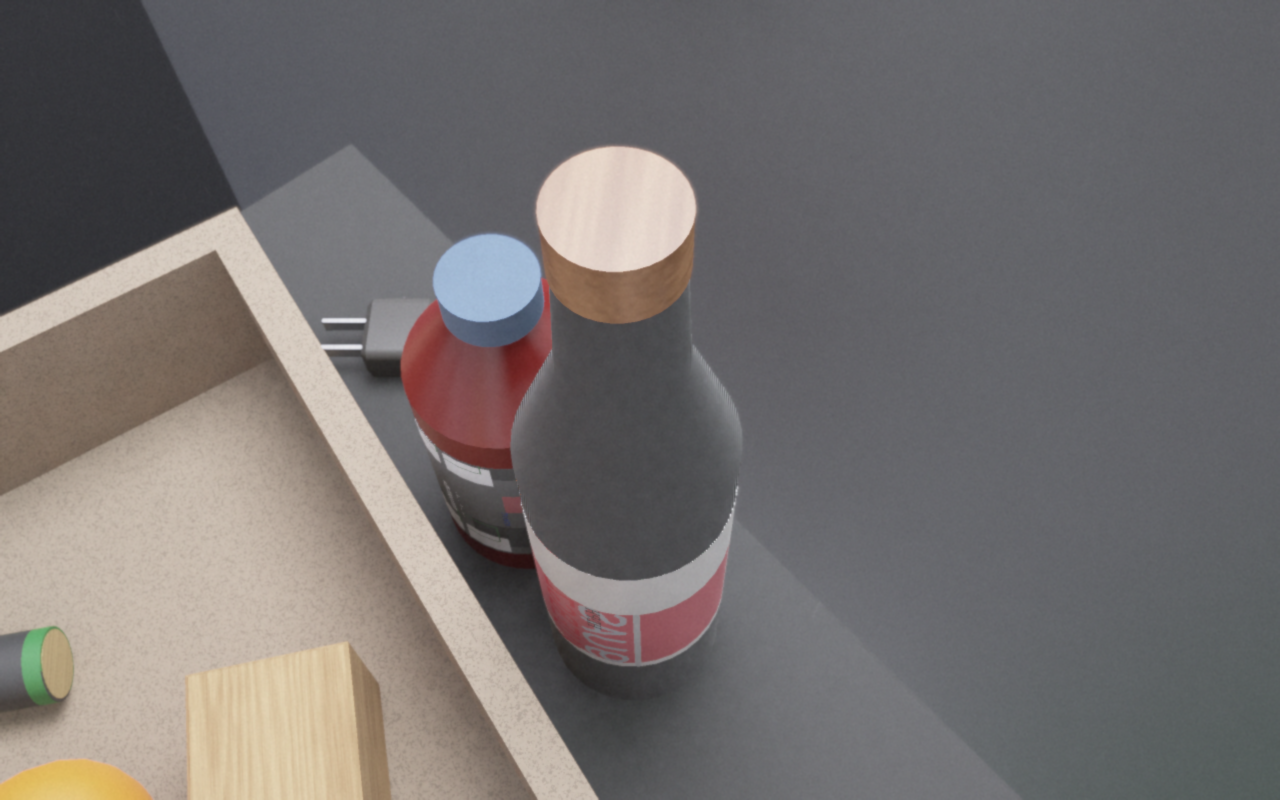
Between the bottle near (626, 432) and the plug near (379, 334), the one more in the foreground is the bottle.
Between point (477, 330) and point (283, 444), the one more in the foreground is point (477, 330).
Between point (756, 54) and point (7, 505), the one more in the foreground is point (7, 505).
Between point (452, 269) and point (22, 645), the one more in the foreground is point (452, 269).
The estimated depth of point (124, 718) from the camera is 15.7 in.
